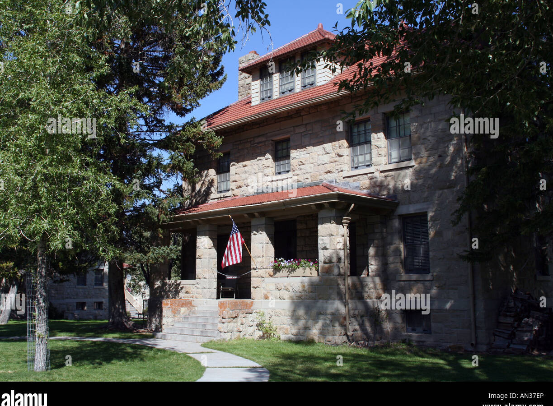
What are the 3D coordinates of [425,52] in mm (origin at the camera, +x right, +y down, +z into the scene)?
(2875, -2911, 9566)

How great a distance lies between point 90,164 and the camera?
34.7 ft

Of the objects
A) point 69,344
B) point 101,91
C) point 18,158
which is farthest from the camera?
point 69,344

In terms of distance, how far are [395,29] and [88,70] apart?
35.4 ft

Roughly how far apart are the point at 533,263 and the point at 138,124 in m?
13.0

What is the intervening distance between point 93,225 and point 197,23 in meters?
7.63

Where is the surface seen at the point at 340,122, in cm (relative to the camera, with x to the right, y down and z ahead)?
(206, -260, 1596)

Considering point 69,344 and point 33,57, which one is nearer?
point 33,57

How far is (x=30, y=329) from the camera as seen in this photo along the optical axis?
10735 millimetres

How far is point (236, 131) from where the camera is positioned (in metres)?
19.0

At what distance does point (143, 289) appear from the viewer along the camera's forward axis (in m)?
38.7

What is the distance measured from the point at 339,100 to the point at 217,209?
5262 mm

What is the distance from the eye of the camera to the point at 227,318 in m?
14.4

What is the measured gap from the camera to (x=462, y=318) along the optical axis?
13.1 metres

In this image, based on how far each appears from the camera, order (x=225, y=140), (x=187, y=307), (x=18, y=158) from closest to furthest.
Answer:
(x=18, y=158)
(x=187, y=307)
(x=225, y=140)

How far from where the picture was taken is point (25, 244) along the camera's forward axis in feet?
50.5

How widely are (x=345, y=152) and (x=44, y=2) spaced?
30.8 feet

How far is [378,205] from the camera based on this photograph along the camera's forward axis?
14.1 m

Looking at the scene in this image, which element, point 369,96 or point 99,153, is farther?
point 99,153

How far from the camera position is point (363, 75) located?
1056 centimetres

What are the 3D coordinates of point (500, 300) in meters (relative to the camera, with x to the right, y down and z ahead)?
(6.19, 2.69, 13.66)

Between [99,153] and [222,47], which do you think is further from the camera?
[99,153]

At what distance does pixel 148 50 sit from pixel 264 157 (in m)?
5.93
